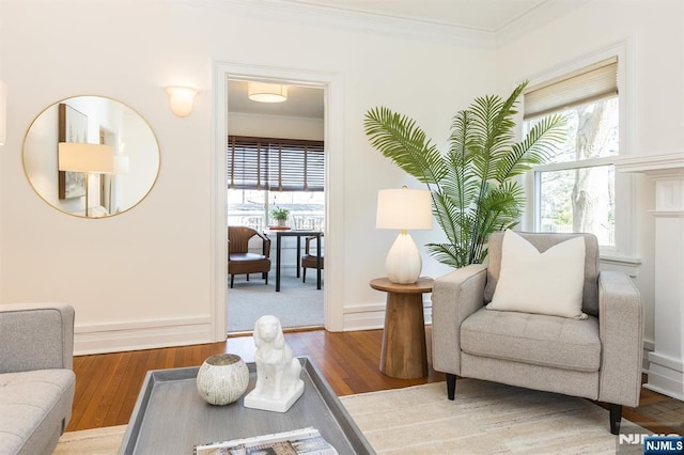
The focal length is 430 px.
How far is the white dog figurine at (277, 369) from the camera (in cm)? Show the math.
Endpoints: (275, 316), (262, 410)
Real size ≈ 29.7 cm
Size in the image = sqrt((275 - 262)^2 + (410 - 316)^2) = 95 px
Distance from the camera = focal length * real size / size in the image = 430 * 29.7 / 95 = 134.4 cm
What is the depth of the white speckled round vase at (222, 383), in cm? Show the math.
Endpoints: (195, 380), (249, 380)
Real size ≈ 16.3 cm
Size in the image = 249 - 195 = 54 px
Distance from the camera = focal length * real size / size in the image = 430 * 16.3 / 54 = 129.8 cm
